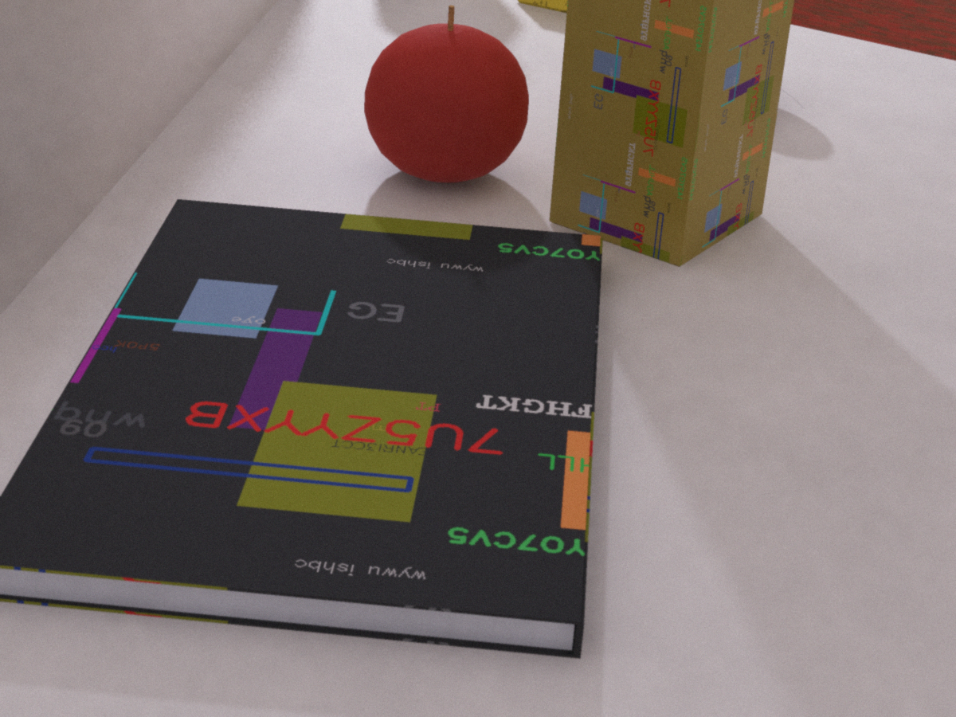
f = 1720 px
Please tell me the depth of the book located at (327, 434) as seen from the camera. Write numbers in words.

fifty-three centimetres

What's the camera's distance to pixel (661, 258)? Write numbers in words.

sixty-eight centimetres

what depth is pixel (874, 284) at
Write numbers in words.

sixty-seven centimetres

How far from the camera would you say pixel (572, 275) is? Write numbers in words.

sixty-four centimetres

Give me the range from the camera to pixel (608, 385). Write numbers in words.

fifty-nine centimetres

Work out how far pixel (525, 362) is from the camera's viewpoint. Write numbers in words.

fifty-eight centimetres

